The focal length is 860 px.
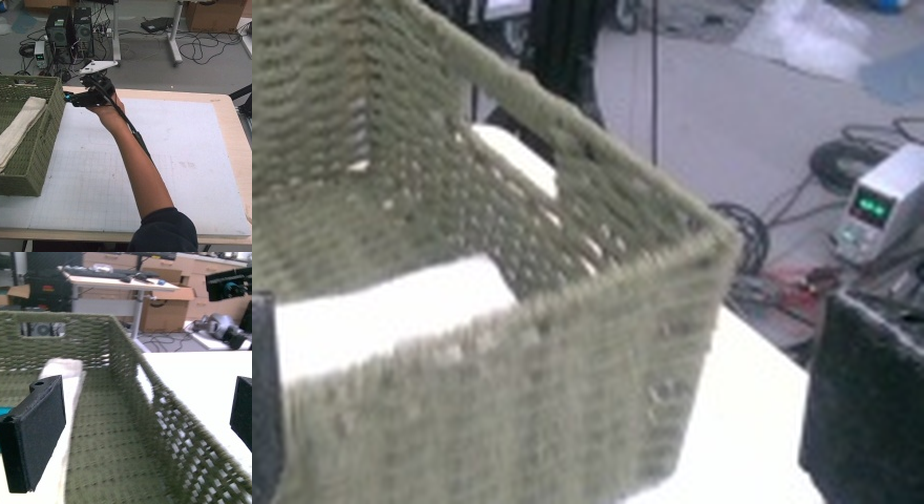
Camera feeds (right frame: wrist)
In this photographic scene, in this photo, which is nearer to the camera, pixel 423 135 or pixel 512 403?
pixel 512 403

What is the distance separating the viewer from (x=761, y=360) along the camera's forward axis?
44.0 cm

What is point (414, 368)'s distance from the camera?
0.22 metres

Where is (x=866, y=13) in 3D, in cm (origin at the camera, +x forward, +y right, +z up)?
(260.8, 76.7, 66.3)

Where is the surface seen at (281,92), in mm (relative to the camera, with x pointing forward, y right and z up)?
(427, -158, 82)

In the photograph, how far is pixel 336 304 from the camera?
359mm

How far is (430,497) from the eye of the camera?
0.831 ft

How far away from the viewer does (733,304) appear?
4.887 feet

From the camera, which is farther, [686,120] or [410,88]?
[686,120]

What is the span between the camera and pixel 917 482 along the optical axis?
3.51 inches

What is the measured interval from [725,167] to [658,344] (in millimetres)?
1629

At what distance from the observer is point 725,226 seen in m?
0.28

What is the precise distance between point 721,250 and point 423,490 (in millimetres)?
120

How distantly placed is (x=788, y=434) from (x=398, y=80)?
25.5cm

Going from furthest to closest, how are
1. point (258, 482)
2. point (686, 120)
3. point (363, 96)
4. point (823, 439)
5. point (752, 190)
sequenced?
1. point (686, 120)
2. point (752, 190)
3. point (363, 96)
4. point (823, 439)
5. point (258, 482)

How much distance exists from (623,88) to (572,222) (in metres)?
1.79

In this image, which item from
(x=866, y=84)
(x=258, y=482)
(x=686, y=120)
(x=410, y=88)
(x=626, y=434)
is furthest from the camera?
(x=866, y=84)

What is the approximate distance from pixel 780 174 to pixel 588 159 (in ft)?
5.25

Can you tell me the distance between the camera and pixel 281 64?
0.42 metres

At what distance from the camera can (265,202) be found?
45.3 centimetres

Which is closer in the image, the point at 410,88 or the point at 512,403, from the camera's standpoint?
the point at 512,403

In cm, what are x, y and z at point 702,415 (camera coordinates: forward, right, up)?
(38.0, 4.8, -7.2)

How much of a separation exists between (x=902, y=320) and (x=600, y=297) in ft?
0.53
